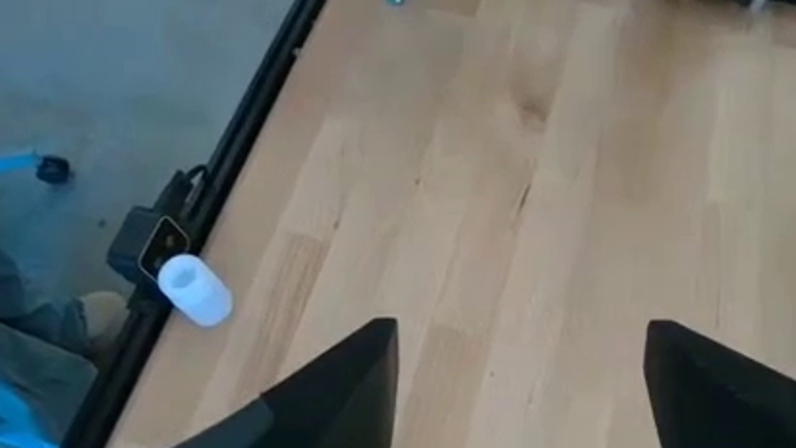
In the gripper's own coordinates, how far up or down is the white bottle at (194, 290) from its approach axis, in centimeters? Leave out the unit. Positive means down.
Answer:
12.3
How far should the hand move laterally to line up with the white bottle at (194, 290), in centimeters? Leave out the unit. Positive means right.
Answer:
-19.1
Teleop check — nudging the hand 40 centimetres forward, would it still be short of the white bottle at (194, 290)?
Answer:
no
